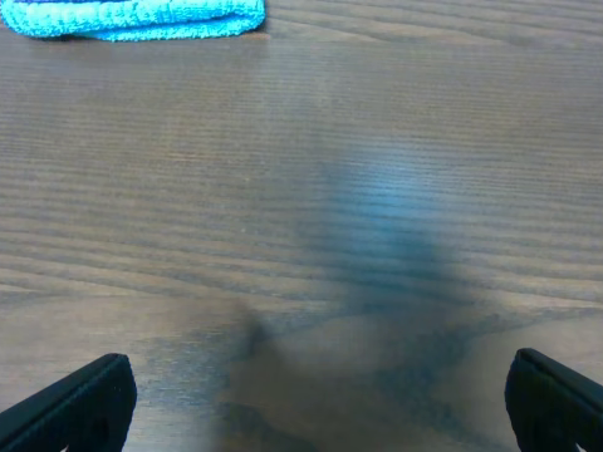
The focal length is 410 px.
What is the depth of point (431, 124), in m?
0.235
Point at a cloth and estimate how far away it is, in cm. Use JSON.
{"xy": [111, 19], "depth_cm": 25.1}
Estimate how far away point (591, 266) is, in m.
0.193
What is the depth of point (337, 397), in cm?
16.5
